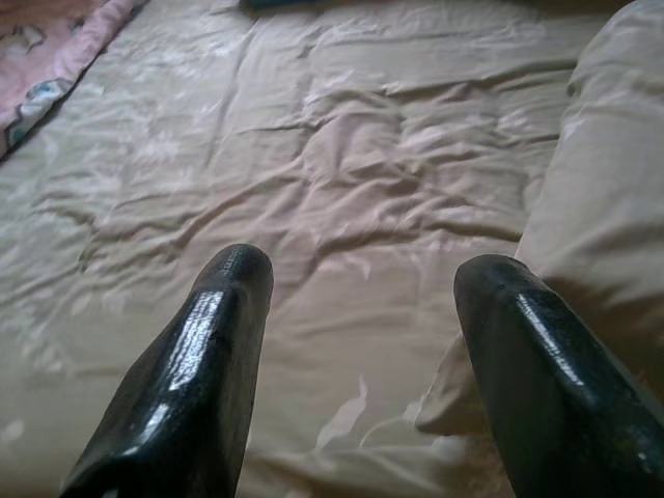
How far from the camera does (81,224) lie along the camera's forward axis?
56.1cm

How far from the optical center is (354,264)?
45.5 cm

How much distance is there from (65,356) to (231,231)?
0.218 meters

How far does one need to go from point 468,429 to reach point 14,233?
24.15 inches

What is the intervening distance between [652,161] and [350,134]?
0.373m

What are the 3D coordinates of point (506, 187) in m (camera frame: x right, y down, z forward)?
(0.214, -0.073, 0.506)

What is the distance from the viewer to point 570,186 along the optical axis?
37.1cm

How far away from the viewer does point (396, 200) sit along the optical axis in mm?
509

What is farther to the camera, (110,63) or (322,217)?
(110,63)

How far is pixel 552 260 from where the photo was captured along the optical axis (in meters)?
0.301

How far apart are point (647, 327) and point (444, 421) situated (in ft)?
0.495

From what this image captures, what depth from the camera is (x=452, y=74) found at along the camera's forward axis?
2.241ft

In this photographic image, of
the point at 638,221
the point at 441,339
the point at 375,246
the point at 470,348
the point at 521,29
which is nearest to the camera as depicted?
the point at 470,348

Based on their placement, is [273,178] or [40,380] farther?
[273,178]

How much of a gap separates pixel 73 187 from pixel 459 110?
0.590m

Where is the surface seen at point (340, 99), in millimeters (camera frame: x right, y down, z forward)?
(14, -243, 680)

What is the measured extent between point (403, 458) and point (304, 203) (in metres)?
0.315

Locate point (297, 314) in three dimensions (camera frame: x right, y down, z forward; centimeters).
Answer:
(-3.6, 6.9, 42.3)

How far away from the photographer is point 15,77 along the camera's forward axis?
84.7 centimetres

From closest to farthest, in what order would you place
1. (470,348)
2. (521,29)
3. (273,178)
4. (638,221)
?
(470,348)
(638,221)
(273,178)
(521,29)

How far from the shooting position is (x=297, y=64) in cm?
77.6

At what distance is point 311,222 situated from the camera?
0.503 meters

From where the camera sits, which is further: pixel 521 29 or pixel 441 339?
pixel 521 29
